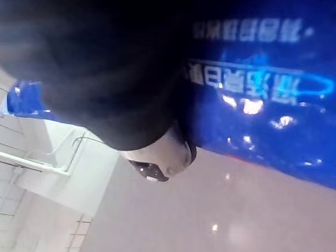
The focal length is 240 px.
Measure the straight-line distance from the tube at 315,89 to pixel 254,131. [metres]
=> Best guess: 0.020 metres.
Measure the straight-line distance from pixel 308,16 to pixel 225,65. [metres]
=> Best guess: 0.025 metres.
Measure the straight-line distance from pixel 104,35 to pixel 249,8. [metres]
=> Best guess: 0.038 metres.
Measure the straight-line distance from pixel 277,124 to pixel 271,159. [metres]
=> Best guess: 0.012 metres.
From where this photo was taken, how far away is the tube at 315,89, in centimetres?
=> 6.3 centimetres, roughly.
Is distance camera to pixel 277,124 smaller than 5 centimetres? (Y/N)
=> N
